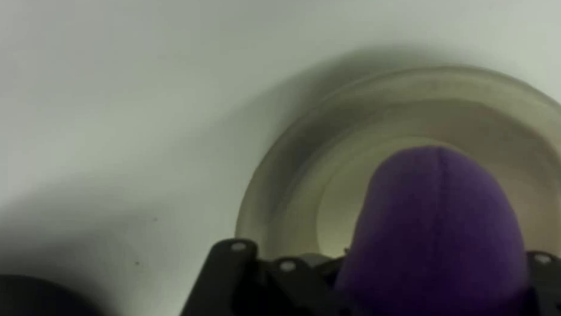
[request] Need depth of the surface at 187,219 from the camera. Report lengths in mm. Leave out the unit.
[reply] 219
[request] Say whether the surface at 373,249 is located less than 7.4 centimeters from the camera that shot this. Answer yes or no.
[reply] no
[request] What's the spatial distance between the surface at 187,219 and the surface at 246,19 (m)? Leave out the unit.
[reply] 0.098
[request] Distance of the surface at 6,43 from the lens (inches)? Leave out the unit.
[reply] 7.8
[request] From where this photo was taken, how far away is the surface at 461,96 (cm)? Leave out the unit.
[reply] 17.5
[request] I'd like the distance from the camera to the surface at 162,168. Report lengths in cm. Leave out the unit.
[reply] 21.2
